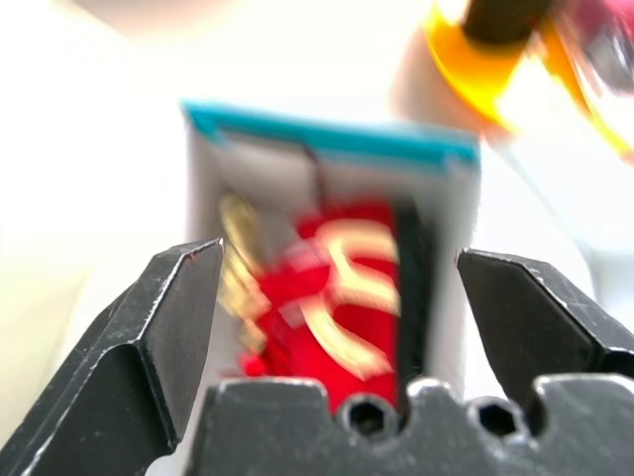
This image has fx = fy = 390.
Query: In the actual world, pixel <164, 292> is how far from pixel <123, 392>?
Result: 1.7 centimetres
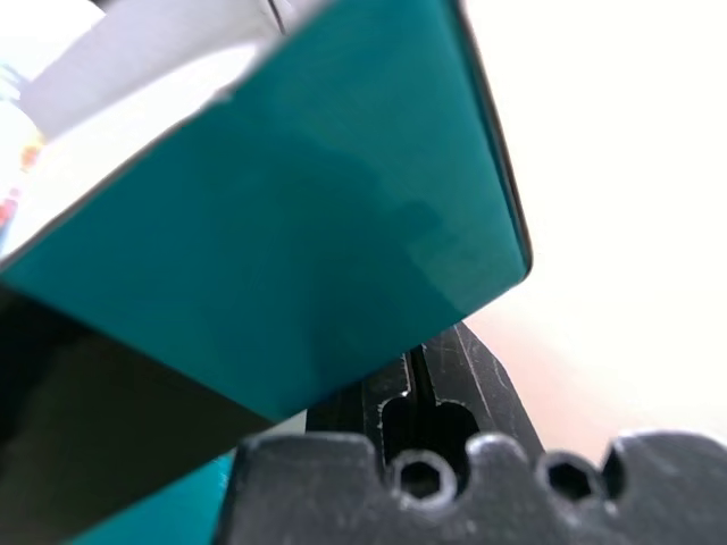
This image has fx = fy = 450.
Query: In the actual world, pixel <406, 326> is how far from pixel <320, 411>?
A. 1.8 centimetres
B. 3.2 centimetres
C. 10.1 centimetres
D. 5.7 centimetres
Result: A
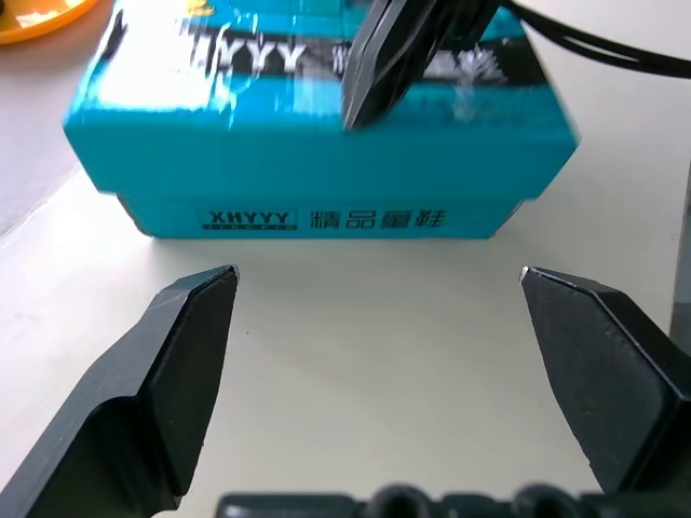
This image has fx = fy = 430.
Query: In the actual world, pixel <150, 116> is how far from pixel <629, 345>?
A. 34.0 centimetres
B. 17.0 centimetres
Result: B
